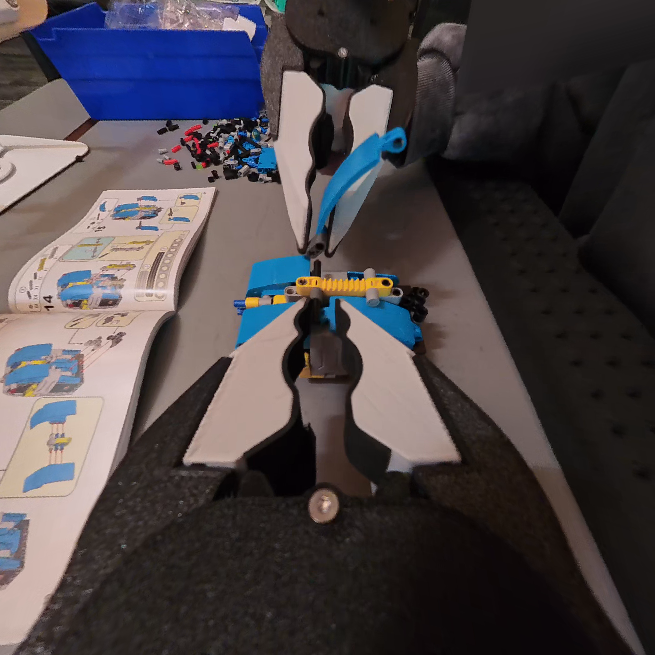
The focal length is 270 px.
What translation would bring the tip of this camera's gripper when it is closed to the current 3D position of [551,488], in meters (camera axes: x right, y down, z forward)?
(0.128, 0.106, 0.004)

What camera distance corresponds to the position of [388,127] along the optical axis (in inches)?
6.45

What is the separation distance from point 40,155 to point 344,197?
1.521 feet

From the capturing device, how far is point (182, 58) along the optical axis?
379 millimetres

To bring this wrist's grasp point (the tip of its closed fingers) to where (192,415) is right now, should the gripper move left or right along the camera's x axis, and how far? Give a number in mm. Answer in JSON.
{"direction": "left", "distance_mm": 36}

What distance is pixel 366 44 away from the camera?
15.8 centimetres

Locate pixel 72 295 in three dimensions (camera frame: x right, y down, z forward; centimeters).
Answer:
(-20.3, -2.5, 21.9)

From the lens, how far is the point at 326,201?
154 millimetres

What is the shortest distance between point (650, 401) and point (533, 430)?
0.222 ft

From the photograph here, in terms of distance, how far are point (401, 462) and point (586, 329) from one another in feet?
0.706

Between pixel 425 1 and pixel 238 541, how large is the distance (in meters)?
1.580

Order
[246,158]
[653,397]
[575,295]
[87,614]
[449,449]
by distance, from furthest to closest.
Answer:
[246,158] > [575,295] > [653,397] > [449,449] > [87,614]

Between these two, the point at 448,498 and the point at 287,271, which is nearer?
the point at 448,498

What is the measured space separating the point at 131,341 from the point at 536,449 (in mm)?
270

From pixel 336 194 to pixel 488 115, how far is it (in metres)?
0.241

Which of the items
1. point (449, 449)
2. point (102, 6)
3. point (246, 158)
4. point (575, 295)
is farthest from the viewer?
point (102, 6)

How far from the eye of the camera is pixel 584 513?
5.83 inches

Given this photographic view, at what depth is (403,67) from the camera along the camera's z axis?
0.163 meters

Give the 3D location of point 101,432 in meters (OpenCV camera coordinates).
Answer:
(-0.133, 0.061, 0.161)

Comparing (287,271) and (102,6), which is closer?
(287,271)

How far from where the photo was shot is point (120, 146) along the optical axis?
1.278 ft

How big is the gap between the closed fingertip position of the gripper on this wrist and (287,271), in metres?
0.042

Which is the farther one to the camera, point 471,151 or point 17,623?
point 471,151

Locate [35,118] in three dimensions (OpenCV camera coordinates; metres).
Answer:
(-0.466, -0.334, 0.439)

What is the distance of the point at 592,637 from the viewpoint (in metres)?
0.040

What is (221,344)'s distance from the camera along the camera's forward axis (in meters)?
0.209

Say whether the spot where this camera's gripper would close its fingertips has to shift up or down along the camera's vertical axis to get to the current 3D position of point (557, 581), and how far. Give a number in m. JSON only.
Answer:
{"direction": "down", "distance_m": 0.057}
